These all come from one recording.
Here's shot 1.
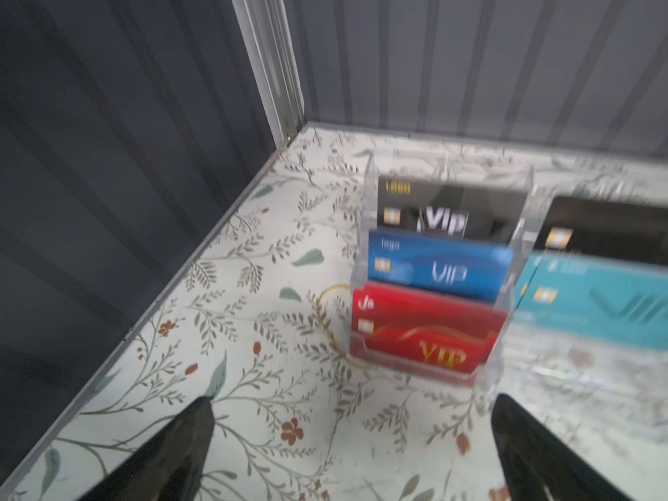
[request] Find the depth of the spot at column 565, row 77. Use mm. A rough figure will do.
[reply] I'd estimate 300 millimetres.
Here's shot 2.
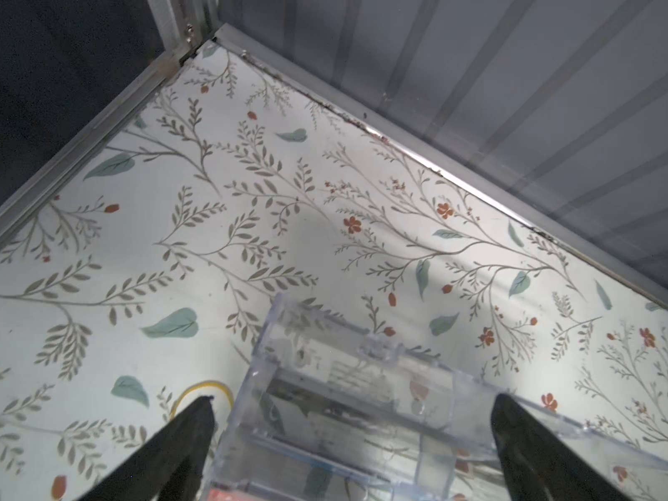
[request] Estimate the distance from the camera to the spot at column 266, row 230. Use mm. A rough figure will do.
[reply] I'd estimate 219 millimetres.
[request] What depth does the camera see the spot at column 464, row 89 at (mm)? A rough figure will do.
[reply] The depth is 247 millimetres.
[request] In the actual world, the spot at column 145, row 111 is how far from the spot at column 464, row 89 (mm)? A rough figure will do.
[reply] 267 millimetres
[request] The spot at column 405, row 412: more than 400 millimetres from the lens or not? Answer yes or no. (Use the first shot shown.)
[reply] no
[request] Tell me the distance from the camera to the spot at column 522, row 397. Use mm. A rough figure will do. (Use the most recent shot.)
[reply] Depth: 215 millimetres.
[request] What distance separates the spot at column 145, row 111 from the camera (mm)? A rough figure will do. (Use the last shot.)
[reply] Estimated at 229 millimetres.
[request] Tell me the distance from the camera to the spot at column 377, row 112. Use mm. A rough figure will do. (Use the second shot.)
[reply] 303 millimetres from the camera.
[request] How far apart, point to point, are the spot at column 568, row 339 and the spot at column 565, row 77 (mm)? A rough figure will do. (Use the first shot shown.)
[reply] 279 millimetres or so.
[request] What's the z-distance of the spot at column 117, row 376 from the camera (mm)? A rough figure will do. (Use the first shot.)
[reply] Around 227 millimetres.
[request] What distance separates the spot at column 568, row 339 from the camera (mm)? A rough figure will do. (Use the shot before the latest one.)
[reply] Maybe 193 millimetres.
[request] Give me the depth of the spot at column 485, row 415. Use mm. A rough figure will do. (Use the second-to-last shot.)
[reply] Looks like 175 millimetres.
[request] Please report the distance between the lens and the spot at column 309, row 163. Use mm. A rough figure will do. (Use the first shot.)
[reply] Looks like 366 millimetres.
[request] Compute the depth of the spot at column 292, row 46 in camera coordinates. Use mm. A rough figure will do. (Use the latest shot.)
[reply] That's 288 millimetres.
